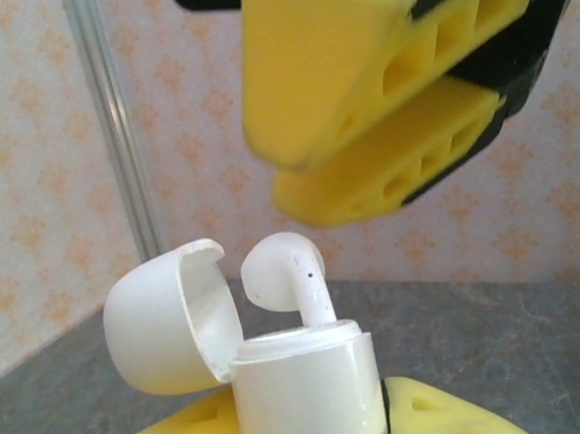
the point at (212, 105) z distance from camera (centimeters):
83.6
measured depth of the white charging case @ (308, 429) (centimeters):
6.5
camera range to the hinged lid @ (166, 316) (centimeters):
6.8
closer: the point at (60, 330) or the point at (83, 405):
point at (83, 405)
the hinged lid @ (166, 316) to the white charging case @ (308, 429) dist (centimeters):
2.3
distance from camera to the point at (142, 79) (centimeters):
87.4
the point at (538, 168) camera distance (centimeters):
66.8
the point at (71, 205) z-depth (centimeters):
84.3
